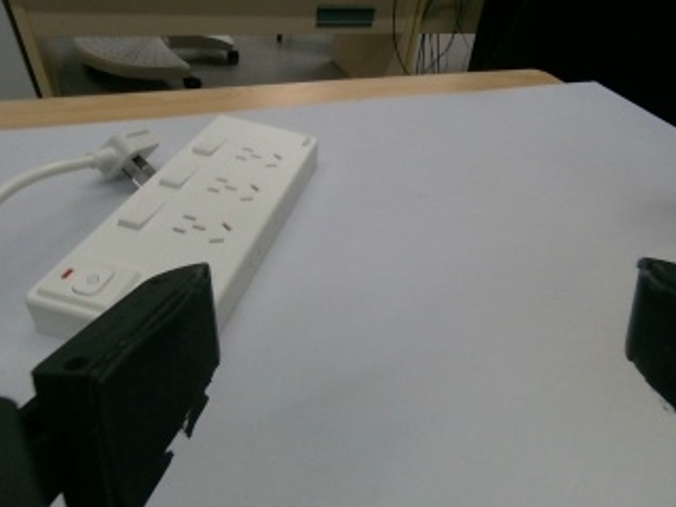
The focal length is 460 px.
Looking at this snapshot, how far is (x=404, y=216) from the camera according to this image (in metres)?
0.351

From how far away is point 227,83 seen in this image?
1.937 meters

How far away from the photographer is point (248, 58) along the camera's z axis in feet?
7.120

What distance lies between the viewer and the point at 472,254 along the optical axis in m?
0.326

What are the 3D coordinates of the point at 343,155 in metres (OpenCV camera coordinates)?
(0.005, -0.087, 0.407)

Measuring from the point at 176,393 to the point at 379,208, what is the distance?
28.9cm

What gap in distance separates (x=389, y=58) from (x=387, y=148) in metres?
1.569

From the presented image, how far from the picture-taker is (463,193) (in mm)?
385

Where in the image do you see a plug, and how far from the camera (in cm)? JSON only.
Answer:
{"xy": [127, 151], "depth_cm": 31.2}

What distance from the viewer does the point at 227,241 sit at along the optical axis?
0.891 ft

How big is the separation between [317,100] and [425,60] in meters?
1.469

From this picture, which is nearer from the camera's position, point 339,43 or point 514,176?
point 514,176

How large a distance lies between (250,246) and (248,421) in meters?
0.100

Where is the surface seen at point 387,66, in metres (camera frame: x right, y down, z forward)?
(0.205, -0.764, 1.852)

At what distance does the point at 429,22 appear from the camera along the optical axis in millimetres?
1688

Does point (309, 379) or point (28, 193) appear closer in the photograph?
point (309, 379)

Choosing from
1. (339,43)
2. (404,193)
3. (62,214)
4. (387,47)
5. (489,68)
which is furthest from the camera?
(339,43)

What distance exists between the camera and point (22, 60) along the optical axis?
1218mm
